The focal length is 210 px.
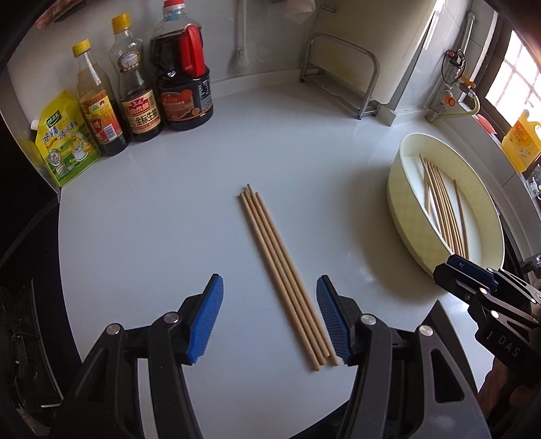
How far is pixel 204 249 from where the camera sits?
23.7 centimetres

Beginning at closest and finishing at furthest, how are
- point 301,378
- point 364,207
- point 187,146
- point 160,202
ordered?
1. point 301,378
2. point 160,202
3. point 364,207
4. point 187,146

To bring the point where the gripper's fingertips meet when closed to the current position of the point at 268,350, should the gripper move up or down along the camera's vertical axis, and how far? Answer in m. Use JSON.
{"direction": "down", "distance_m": 0.095}

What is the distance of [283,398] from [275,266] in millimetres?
154

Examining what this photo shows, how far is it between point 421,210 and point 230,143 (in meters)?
0.30

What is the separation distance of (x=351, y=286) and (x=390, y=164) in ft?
0.85

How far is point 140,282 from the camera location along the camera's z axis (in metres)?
0.21

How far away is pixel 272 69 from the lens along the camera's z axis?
16.25 inches

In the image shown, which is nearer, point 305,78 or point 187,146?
point 187,146

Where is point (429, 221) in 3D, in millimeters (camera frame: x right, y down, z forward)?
(183, -6, 187)

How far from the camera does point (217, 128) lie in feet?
1.13

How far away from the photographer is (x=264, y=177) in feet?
0.97

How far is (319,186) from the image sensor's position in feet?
0.97

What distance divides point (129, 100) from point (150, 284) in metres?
0.29

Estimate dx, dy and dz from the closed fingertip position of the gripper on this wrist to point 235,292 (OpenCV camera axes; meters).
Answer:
(-0.037, 0.038, 0.087)

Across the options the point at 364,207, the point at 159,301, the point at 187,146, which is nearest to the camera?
the point at 159,301

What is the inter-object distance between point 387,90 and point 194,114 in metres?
0.38

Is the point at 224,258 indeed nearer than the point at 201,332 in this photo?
No

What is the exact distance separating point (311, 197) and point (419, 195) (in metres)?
0.19

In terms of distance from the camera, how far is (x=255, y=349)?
19.0 centimetres

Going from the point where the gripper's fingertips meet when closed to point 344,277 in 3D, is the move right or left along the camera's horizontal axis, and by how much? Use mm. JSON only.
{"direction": "right", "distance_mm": 90}

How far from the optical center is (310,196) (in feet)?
0.94

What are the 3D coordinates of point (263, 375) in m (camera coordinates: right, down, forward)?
(-0.007, 0.155, 0.176)

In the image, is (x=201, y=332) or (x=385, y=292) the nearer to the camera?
(x=201, y=332)

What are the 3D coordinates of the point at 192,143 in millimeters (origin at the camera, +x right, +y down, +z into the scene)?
(-135, -145, 323)

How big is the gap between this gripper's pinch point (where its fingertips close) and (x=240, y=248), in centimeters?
11.7

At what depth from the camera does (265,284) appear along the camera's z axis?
0.23m
